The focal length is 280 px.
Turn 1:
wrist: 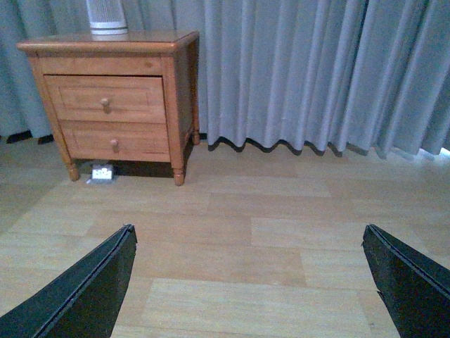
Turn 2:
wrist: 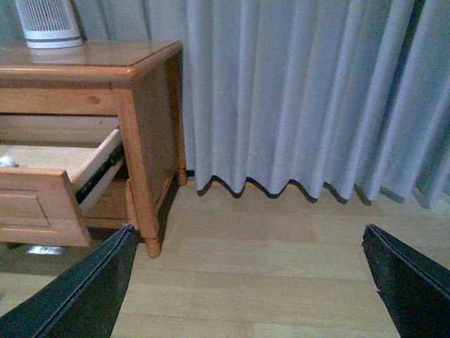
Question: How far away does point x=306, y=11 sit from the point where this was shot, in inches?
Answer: I'd estimate 28.2in.

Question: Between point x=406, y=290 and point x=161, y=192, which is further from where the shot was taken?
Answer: I'd go with point x=161, y=192.

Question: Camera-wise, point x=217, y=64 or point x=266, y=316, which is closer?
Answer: Point x=266, y=316 sits closer.

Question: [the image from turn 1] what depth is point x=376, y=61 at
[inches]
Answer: 40.9in from the camera.

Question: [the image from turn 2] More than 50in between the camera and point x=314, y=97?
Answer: no

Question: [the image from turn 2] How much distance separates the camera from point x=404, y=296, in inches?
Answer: Maybe 3.1in.

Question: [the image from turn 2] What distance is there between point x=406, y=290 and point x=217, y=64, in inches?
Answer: The distance is about 32.3in.

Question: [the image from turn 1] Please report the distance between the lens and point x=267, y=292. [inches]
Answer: The camera is 26.9in from point x=267, y=292.

